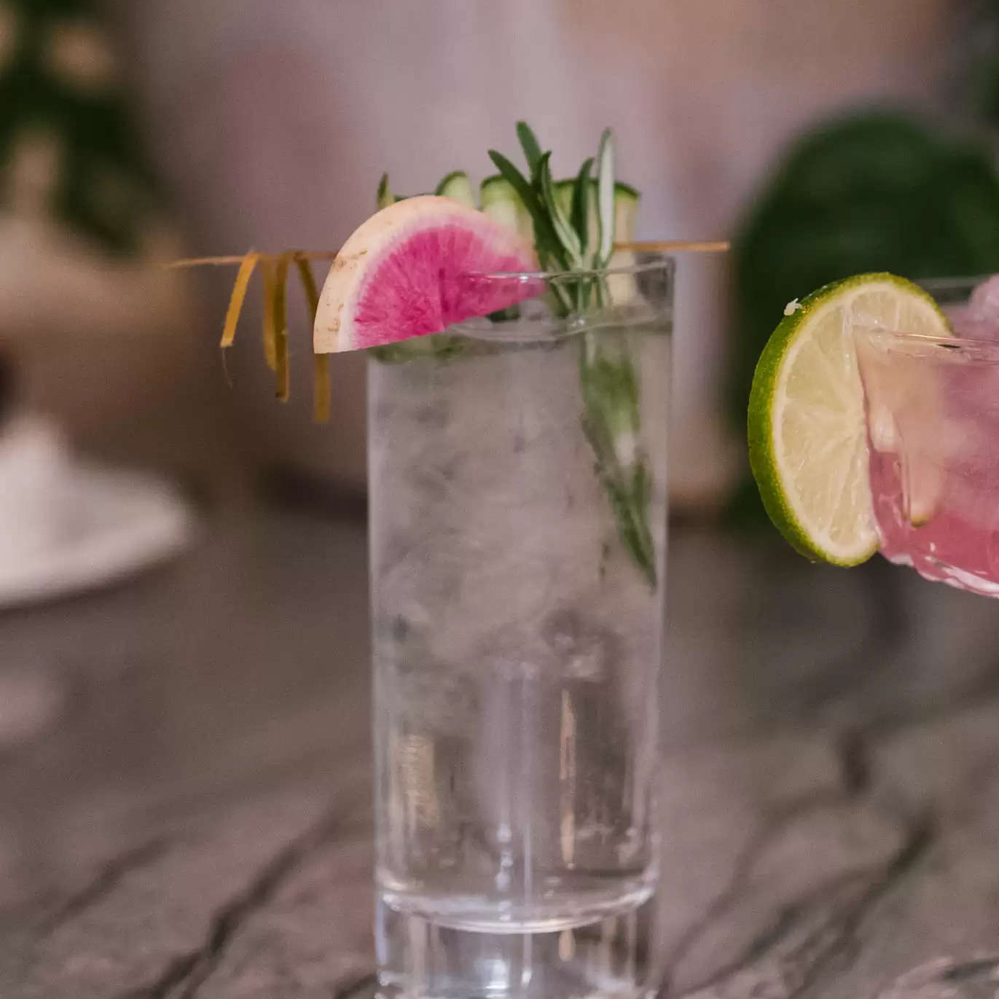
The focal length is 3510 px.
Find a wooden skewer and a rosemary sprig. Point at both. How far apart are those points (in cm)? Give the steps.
Wooden skewer: at (334, 254), depth ≈ 64.9 cm
Rosemary sprig: at (602, 348), depth ≈ 66.2 cm
Offset in the image plane ≈ 5.2 cm
Depth offset = 66.2 - 64.9 = 1.3 cm
Distance = sqrt(offset in the image plane^2 + depth offset^2) = sqrt(5.2^2 + 1.3^2) = 5.4 cm
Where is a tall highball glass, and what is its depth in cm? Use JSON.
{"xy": [519, 663], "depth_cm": 66.4}
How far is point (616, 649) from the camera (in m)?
0.670
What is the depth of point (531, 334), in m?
0.657
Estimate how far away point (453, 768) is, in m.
0.664
